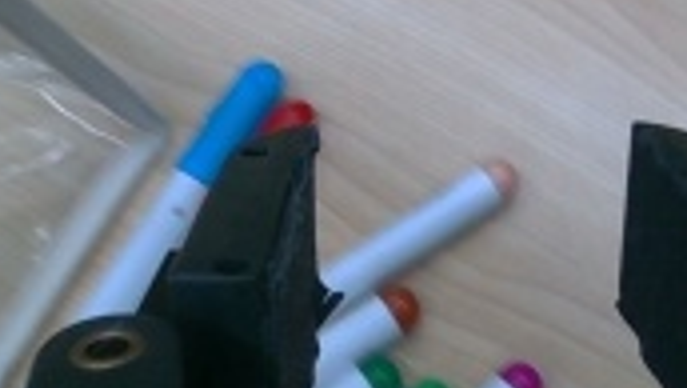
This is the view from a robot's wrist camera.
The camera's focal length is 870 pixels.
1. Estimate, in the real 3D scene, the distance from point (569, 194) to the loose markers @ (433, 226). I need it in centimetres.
Roughly 5.0 cm in a straight line.
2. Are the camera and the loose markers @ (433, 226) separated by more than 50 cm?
No
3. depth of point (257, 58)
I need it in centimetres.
Close to 30.9 cm.
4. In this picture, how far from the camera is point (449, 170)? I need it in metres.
0.293 m from the camera.
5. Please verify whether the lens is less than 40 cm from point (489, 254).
Yes
